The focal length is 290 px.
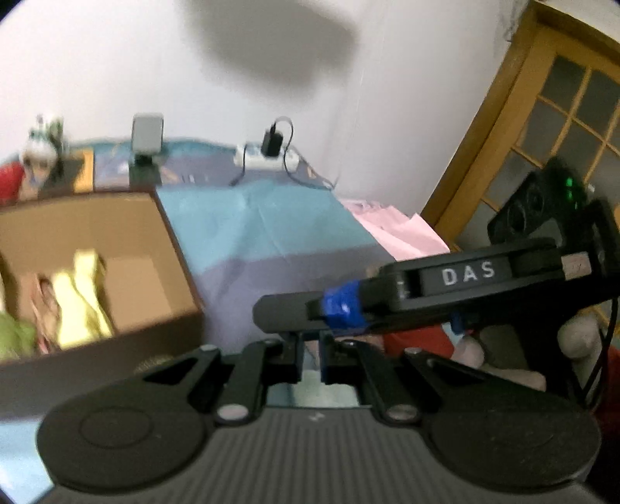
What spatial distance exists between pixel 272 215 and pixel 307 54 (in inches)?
18.75

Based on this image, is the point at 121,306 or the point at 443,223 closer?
the point at 121,306

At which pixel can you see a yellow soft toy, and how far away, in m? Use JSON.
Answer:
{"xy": [79, 298], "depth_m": 0.225}

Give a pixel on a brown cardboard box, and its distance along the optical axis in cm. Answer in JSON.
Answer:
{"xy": [170, 248], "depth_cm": 27.4}

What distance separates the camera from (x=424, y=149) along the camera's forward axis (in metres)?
1.207

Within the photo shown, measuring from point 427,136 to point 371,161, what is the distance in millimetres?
328

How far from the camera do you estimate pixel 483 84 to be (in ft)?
3.530

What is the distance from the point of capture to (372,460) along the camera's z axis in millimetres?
43

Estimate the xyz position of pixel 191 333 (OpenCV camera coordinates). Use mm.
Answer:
(-110, 65, 226)

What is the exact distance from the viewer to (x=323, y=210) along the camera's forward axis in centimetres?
67.1

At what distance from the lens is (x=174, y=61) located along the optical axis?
48.5cm

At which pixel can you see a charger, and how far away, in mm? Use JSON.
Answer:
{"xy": [268, 152], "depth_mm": 710}

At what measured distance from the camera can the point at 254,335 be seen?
13.51 inches

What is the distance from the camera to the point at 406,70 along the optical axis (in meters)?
0.833

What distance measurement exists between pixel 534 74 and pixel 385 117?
1.014 metres

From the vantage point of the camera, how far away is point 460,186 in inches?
58.40

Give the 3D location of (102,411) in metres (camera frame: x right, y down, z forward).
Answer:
(-0.051, 0.036, 0.046)

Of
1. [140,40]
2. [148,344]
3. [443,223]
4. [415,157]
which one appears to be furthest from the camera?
[443,223]

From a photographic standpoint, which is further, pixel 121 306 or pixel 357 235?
pixel 357 235

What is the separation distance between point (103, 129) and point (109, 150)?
58mm
